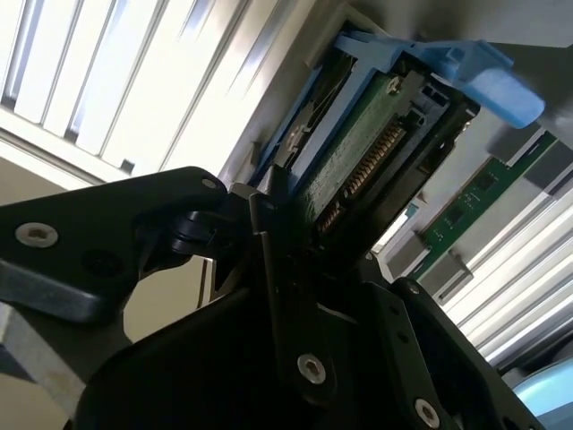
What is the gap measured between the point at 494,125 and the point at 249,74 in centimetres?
16.4

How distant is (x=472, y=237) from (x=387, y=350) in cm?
23.3

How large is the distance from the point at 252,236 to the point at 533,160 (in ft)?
0.66

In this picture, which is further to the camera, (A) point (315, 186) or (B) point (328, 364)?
(A) point (315, 186)

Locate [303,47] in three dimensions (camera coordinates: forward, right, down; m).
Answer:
(0.213, 0.010, -0.103)

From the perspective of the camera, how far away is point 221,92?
226 millimetres

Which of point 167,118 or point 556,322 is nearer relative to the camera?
point 167,118

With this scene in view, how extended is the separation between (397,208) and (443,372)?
4.5 cm

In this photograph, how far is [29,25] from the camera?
0.21 m

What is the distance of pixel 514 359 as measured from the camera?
35.5cm

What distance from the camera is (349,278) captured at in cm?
11.0

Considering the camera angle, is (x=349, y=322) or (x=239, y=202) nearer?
(x=349, y=322)

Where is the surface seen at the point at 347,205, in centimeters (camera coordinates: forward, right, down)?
(10.2, 1.7, -0.4)

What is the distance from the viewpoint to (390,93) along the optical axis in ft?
0.33

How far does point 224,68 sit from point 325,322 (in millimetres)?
185

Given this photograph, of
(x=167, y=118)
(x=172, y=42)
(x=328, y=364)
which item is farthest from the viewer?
(x=167, y=118)

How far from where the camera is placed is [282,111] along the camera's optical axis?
0.23m

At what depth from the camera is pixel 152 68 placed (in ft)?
0.72

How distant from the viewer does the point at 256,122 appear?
23.5 centimetres

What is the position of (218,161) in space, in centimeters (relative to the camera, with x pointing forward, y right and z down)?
(24.9, -4.9, -4.0)

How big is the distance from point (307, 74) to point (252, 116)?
0.04 meters

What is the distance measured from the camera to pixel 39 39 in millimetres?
210

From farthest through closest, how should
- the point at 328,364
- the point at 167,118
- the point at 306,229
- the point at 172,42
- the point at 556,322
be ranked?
the point at 556,322, the point at 167,118, the point at 172,42, the point at 306,229, the point at 328,364
